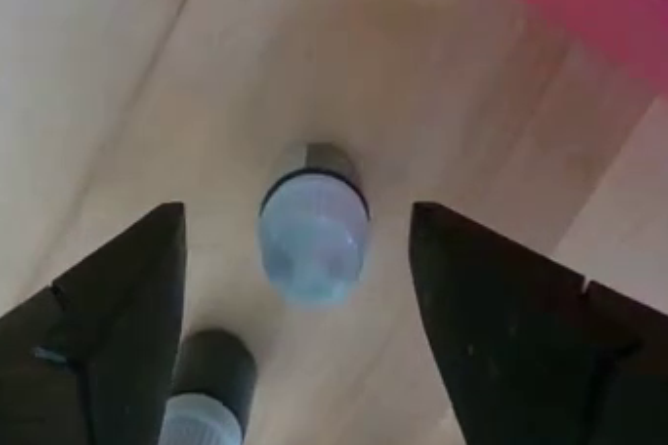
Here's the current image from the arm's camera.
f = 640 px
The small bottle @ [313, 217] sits 1.9 centimeters from the gripper's fingertips.
